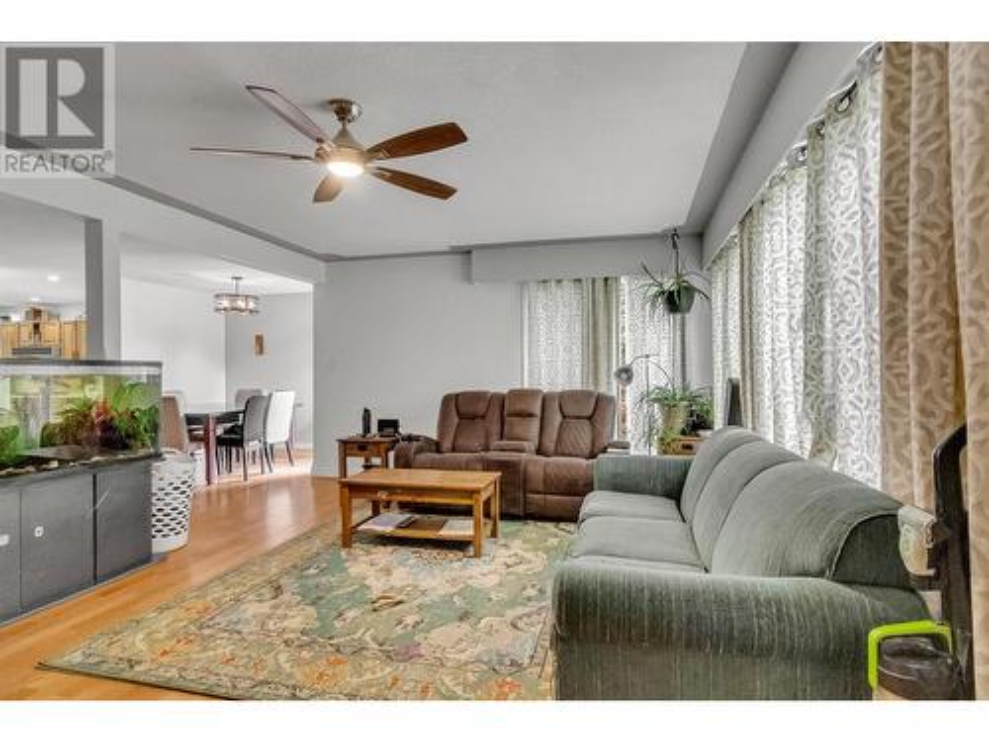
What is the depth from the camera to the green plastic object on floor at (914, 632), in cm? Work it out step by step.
Edges: (866, 672), (950, 628)
True size across the view ~ 17.5 cm
Size in pixels = sqrt((950 - 866)**2 + (672 - 628)**2) = 95 px
Focal length ~ 540 px
Distance = focal length * true size / size in pixels = 540 * 17.5 / 95 = 99.5 cm
